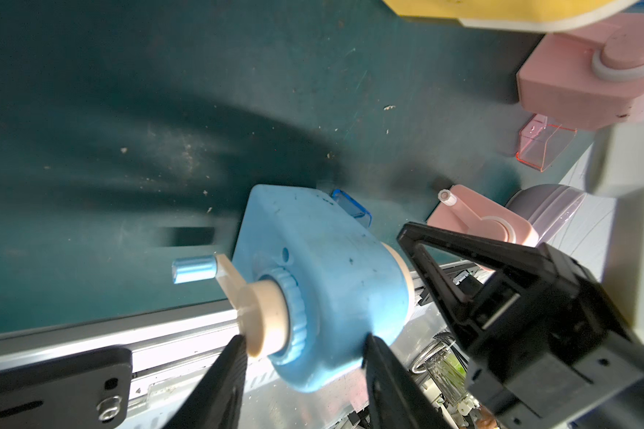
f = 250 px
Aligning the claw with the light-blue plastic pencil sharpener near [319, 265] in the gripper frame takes 0.5 centimeters right and 3.4 centimeters up.
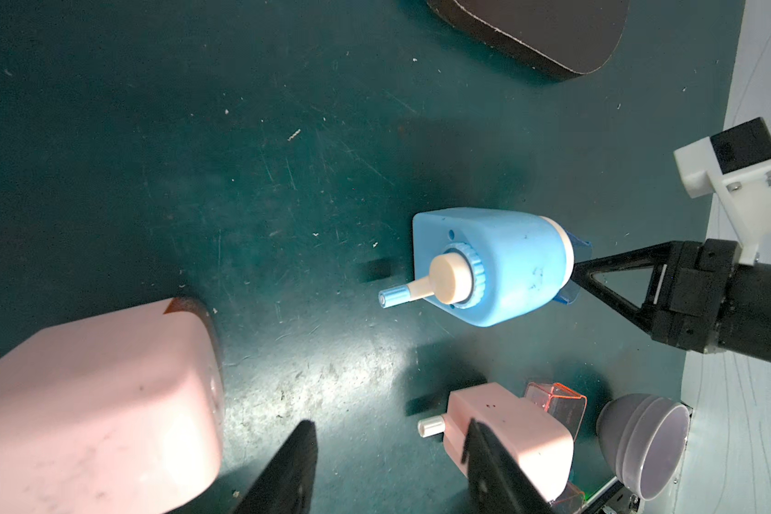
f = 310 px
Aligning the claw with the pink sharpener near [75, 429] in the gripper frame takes 9.1 centimeters left and 1.0 centimeters up.
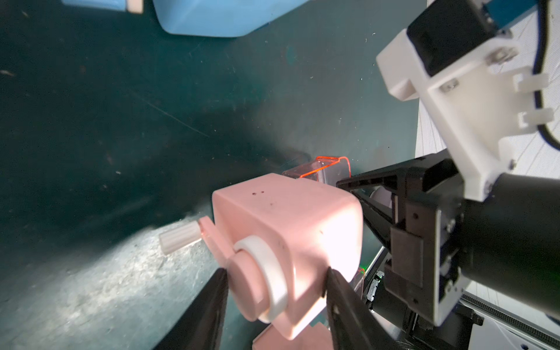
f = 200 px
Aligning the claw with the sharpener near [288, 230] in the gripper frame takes 0.5 centimeters right and 2.9 centimeters up.
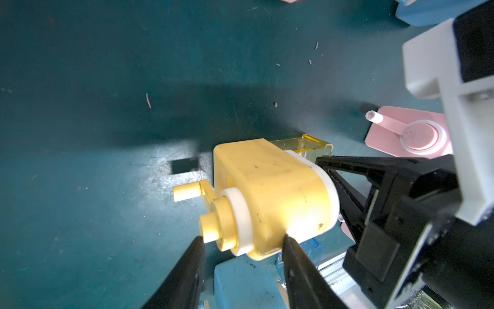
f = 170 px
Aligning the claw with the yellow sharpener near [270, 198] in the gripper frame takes 1.3 centimeters right and 2.7 centimeters up.
